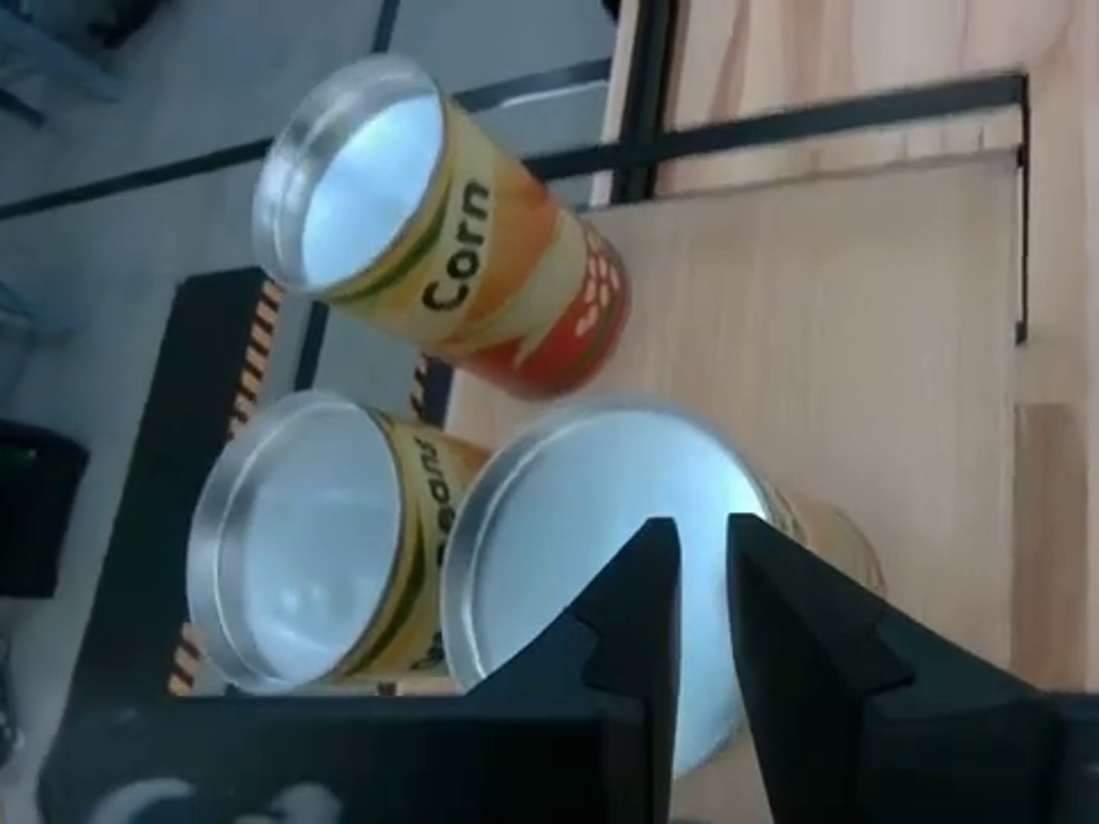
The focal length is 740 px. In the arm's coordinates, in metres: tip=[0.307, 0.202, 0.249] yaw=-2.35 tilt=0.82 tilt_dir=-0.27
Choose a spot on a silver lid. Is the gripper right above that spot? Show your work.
Silver lid: pixel (614, 465)
Where the gripper would land: (927, 637)
Error right in the picture: about -0.019 m
Error up in the picture: about 0.018 m
Picture right, in the arm's axes = (cos(yaw), sin(yaw)) = (cos(-2.35), sin(-2.35)) = (-0.703, -0.711)
Picture up, in the arm's axes = (-sin(yaw), cos(yaw)) = (0.711, -0.703)
Move = error right * picture right + error up * picture up = -0.019 * (-0.703, -0.711) + 0.018 * (0.711, -0.703) = (0.026, 0.001) m
Target = tip + move = (0.307, 0.202) + (0.026, 0.001) = (0.333, 0.203) m
Distance to move = sqrt(0.026^2 + 0.001^2) = 0.026 m
Lined up (within 0.02 m)? 0.026 >= 0.02, so no
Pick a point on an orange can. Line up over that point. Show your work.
Orange can: pixel (410, 227)
Where the gripper would land: (927, 637)
Error right in the picture: about -0.073 m
Error up in the picture: about 0.084 m
Picture right, in the arm's axes = (cos(yaw), sin(yaw)) = (cos(-2.35), sin(-2.35)) = (-0.703, -0.711)
Picture up, in the arm's axes = (-sin(yaw), cos(yaw)) = (0.711, -0.703)
Move = error right * picture right + error up * picture up = -0.073 * (-0.703, -0.711) + 0.084 * (0.711, -0.703) = (0.111, -0.007) m
Target = tip + move = (0.307, 0.202) + (0.111, -0.007) = (0.418, 0.195) m
Distance to move = sqrt(0.111^2 + (-0.007)^2) = 0.111 m
Lined up before moving (within 0.02 m)? 0.111 >= 0.02, so no
